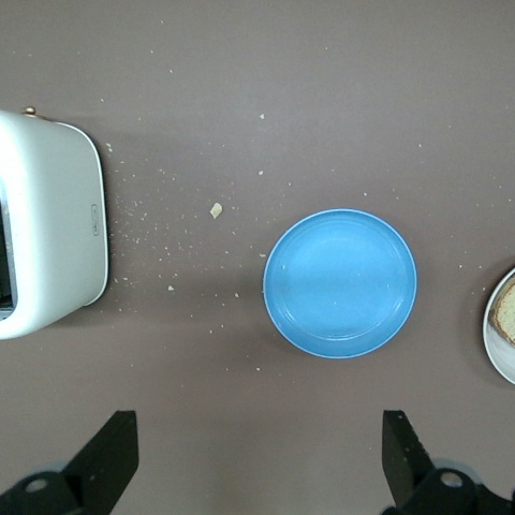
To come at the toaster at (23, 176) from its side facing away from the gripper, should you approach it from its right or left, in the camera's view?
Left.
A crop window starts centred on the image; to move it farther from the toaster at (23, 176), should it slide right or left?
Right.
